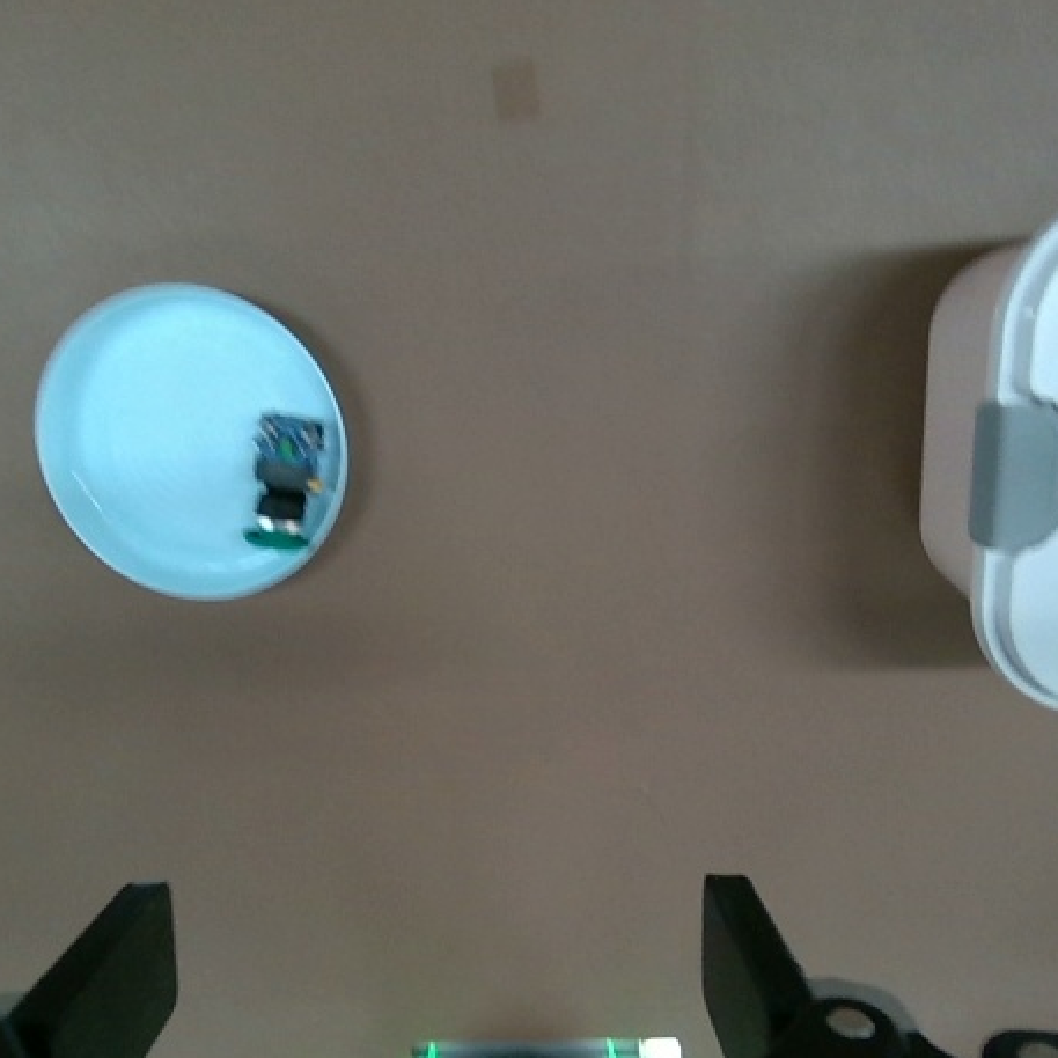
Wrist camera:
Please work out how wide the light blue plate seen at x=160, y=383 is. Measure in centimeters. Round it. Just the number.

18

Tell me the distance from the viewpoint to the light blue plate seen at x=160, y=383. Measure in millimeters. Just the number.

538

